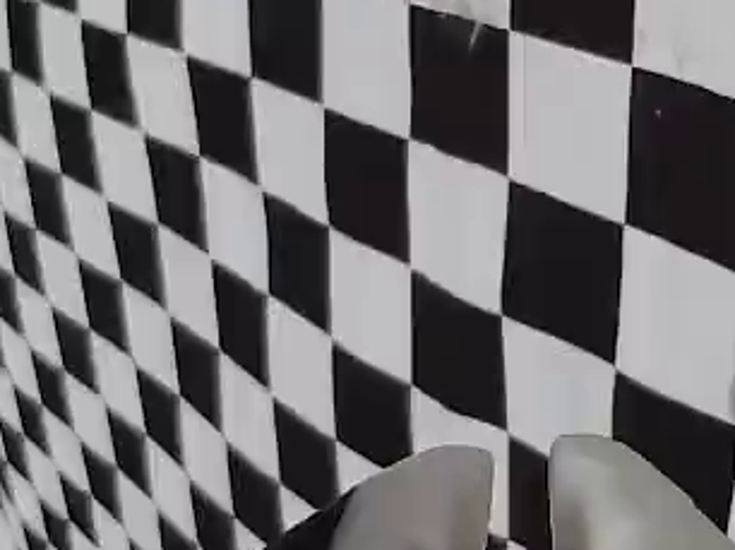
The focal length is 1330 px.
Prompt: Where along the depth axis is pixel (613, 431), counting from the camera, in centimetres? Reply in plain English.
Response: The distance from the camera to pixel (613, 431) is 17.1 cm.

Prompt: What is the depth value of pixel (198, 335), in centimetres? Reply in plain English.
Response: The estimated depth of pixel (198, 335) from the camera is 26.0 cm.

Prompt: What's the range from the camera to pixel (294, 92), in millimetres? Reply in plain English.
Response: Pixel (294, 92) is at a depth of 206 mm.

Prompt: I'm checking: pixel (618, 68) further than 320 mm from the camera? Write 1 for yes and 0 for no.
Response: 0

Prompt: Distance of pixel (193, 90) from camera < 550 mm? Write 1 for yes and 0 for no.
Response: 1

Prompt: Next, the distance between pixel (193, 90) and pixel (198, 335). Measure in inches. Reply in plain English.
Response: A string stretched from pixel (193, 90) to pixel (198, 335) would measure 2.1 in.

